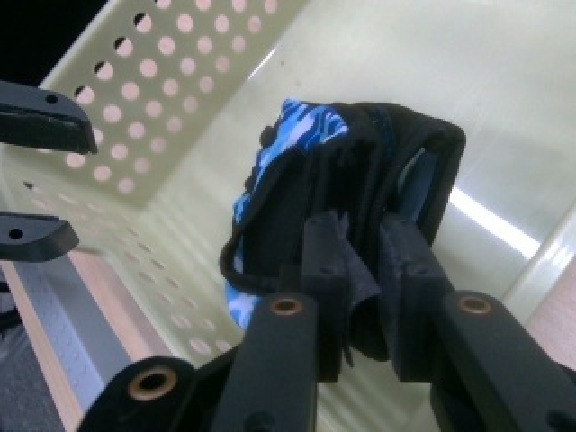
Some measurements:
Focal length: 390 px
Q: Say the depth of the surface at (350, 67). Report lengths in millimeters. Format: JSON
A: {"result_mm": 210}
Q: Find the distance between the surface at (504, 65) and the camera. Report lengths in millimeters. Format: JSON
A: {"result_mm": 170}
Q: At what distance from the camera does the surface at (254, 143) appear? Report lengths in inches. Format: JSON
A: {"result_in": 8.8}
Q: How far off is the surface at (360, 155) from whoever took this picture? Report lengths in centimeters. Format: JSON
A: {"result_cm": 8.4}
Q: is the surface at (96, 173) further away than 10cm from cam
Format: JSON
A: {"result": true}
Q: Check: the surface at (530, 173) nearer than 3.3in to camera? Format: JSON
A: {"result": false}
